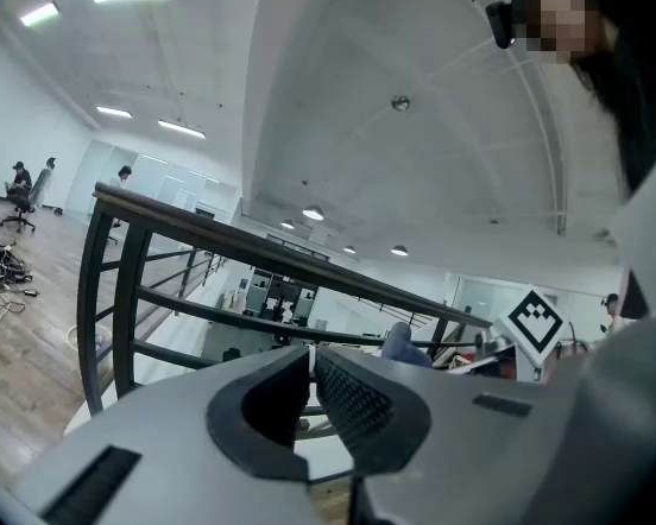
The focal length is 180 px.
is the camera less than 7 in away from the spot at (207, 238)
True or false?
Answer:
False
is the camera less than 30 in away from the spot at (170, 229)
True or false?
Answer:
True
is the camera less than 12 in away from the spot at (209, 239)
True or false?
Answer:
False
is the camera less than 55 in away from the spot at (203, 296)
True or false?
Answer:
False
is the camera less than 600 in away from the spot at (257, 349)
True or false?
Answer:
True
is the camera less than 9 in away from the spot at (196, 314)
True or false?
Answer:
False
